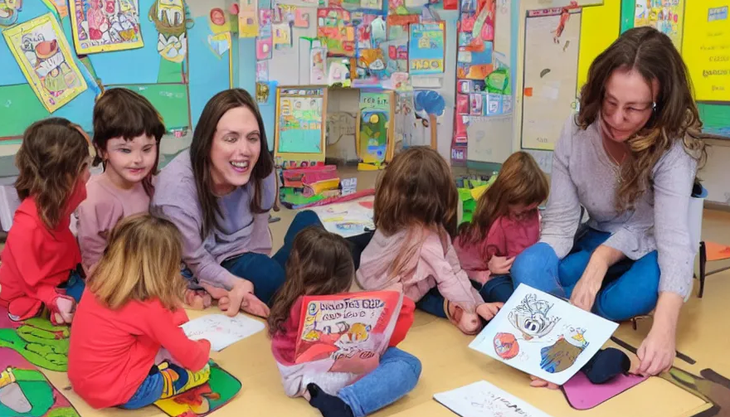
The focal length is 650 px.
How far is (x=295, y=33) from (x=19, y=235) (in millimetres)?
2599

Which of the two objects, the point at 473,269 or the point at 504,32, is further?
the point at 504,32

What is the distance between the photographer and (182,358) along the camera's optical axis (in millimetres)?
1562

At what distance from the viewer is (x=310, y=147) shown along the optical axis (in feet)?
13.4

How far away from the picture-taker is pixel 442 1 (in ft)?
15.0

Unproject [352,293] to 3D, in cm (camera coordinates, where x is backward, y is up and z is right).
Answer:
(-158, -21, -3)

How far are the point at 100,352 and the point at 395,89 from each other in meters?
3.61

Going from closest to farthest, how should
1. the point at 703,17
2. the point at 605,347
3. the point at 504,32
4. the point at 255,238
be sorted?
the point at 605,347 < the point at 255,238 < the point at 703,17 < the point at 504,32

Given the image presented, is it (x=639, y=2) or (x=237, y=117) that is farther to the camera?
(x=639, y=2)

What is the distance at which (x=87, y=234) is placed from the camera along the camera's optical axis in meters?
2.26

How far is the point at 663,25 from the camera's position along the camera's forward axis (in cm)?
327

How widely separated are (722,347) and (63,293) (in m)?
2.10

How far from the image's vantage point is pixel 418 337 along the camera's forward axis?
2.05m

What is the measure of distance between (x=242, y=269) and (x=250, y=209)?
217 millimetres

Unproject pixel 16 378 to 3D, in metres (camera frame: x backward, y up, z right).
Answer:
(-1.72, -0.45, -0.93)

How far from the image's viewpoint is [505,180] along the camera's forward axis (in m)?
2.29

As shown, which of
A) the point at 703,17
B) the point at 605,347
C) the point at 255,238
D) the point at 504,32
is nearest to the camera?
the point at 605,347

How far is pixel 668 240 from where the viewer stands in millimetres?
1845

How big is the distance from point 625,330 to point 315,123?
251 centimetres

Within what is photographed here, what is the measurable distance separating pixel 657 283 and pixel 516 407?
0.60m

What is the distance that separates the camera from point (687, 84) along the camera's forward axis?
181 centimetres

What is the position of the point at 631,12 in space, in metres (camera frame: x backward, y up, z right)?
(-3.30, 1.00, 1.36)

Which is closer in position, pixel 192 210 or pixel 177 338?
pixel 177 338
